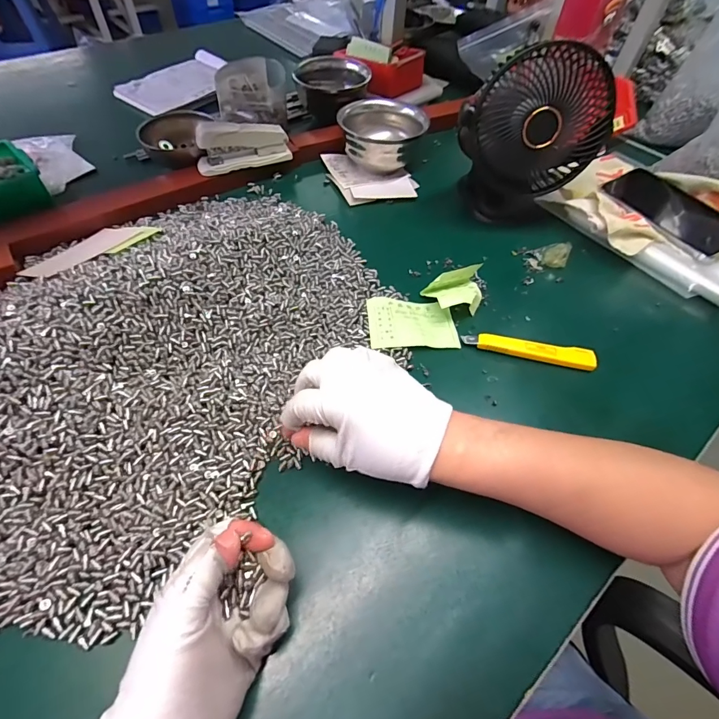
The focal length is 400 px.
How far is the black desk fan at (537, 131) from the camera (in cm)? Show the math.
Edge pixels: (604, 58), (467, 203)
True size ≈ 23.5 cm
Size in pixels = √((604 − 467)² + (203 − 58)²) = 199 px
Distance = focal length × true size / size in pixels = 400 × 23.5 / 199 = 47.2 cm
